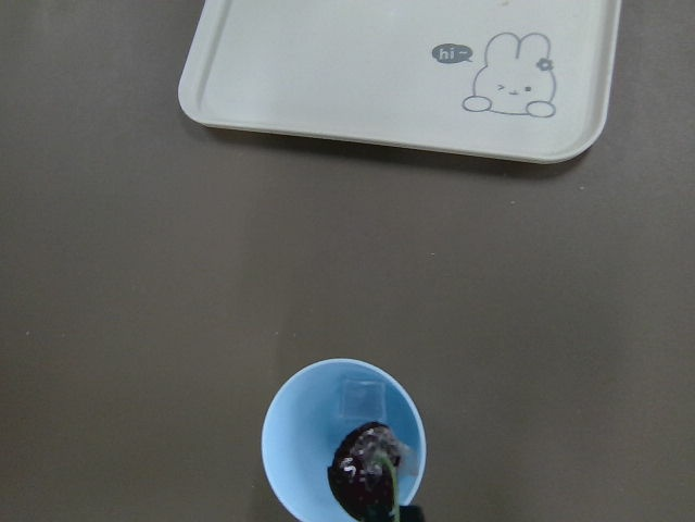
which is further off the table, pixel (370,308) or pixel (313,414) pixel (313,414)
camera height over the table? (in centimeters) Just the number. 32.0
